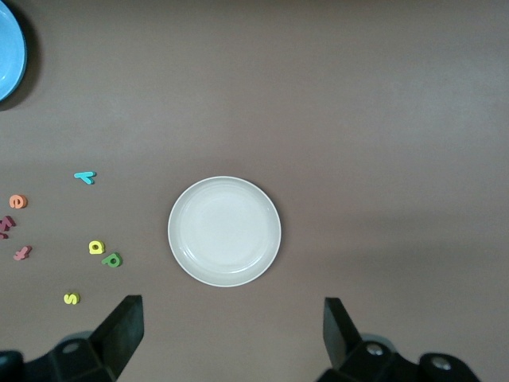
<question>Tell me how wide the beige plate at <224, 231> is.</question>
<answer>19.9 cm</answer>
